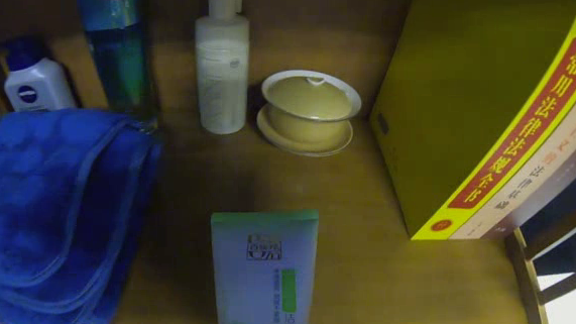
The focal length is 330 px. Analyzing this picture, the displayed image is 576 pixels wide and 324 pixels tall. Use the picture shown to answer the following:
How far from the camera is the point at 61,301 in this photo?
0.433 feet

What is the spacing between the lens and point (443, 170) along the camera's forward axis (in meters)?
0.210

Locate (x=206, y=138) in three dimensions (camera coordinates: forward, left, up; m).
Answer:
(0.302, 0.075, 0.027)

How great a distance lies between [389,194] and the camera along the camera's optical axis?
0.277 m

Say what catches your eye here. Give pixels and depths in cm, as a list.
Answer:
- squeeze tube (263,309): 11.1 cm
- wooden countertop (416,298): 20.6 cm

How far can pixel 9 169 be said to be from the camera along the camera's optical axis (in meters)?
0.168

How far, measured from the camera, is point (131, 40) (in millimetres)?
239

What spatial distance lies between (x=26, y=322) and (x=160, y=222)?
0.422 ft

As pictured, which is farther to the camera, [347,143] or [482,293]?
[347,143]

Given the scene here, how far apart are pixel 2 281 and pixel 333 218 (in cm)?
23.6

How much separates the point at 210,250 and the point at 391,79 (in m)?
0.231

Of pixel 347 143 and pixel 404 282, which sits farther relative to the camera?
pixel 347 143

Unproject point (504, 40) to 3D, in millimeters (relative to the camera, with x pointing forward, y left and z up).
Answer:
(140, -117, 84)

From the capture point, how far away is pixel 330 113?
0.267m

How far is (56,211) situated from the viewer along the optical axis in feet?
0.502

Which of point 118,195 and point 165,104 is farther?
point 165,104

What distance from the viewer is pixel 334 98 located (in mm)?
277

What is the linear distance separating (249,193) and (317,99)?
0.344 ft
